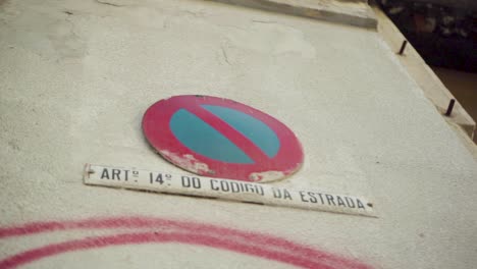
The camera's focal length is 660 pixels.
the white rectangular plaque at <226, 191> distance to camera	198.4 centimetres
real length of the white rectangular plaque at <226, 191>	86.0 centimetres
